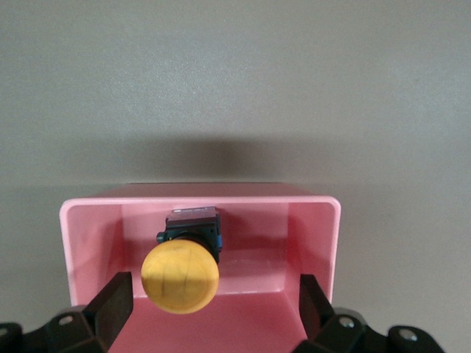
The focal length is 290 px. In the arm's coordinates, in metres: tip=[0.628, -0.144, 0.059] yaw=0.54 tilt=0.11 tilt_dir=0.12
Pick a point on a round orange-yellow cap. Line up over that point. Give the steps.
Round orange-yellow cap: at (179, 274)
Going straight down, the gripper lands at: (215, 240)
Error right in the picture ≈ -0.019 m
Error up in the picture ≈ 0.019 m, ignoring height (the point only appears below the landing spot because of the viewpoint)
Picture right, in the arm's axes = (cos(yaw), sin(yaw)) = (cos(0.54), sin(0.54)) = (0.858, 0.514)
Picture up, in the arm's axes = (-sin(yaw), cos(yaw)) = (-0.514, 0.858)
Move = error right × picture right + error up × picture up = -0.019 × (0.858, 0.514) + 0.019 × (-0.514, 0.858) = (-0.026, 0.007) m
Goal = tip + move = (0.628, -0.144) + (-0.026, 0.007) = (0.602, -0.137) m
Length of the move = √((-0.026)² + 0.007²) = 0.027 m
Lined up already (within 0.02 m)? 0.027 ≥ 0.02, so no
